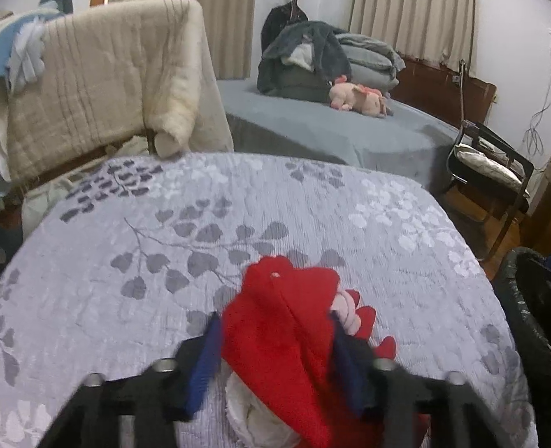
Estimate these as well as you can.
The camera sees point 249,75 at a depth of 2376 millimeters.
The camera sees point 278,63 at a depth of 1214 millimeters.
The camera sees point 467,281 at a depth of 209 millimeters.
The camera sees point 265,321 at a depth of 114 millimeters.
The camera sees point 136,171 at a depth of 335 millimeters.
